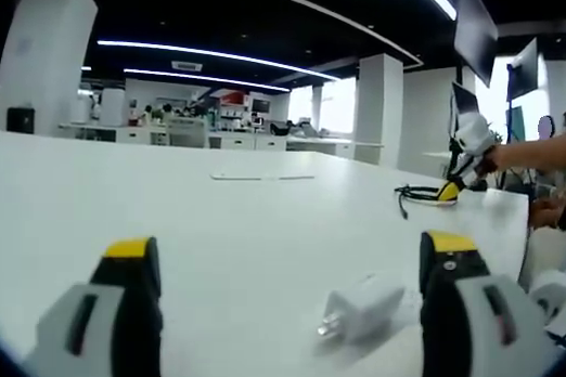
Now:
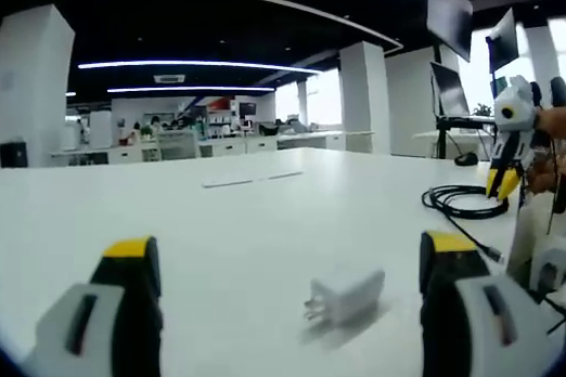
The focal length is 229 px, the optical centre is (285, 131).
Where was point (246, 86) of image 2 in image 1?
[262, 83]
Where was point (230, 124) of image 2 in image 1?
[241, 118]
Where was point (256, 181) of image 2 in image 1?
[266, 180]
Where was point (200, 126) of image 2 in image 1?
[211, 117]
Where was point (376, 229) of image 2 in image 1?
[389, 244]
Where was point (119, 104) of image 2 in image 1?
[134, 85]
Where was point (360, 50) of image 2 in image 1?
[380, 62]
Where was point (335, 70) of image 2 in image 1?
[353, 79]
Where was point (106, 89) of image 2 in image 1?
[123, 68]
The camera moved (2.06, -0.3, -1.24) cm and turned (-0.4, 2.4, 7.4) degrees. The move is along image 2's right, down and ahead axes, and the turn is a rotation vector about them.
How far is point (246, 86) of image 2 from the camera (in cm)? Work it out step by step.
In image 1: (262, 83)
Lens distortion: small
Without the rotation = (262, 83) rotated by (0.4, -2.4, -7.4) degrees = (246, 85)
Shift in y = 85 − 86 = -1 px, too small to triangulate
Estimated depth ≈ 615.6 cm
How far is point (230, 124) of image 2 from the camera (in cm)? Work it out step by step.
In image 1: (241, 118)
Lens distortion: small
Without the rotation = (241, 118) rotated by (0.4, -2.4, -7.4) degrees = (230, 123)
Shift in y = 123 − 124 = -1 px, too small to triangulate
Estimated depth ≈ 600.6 cm
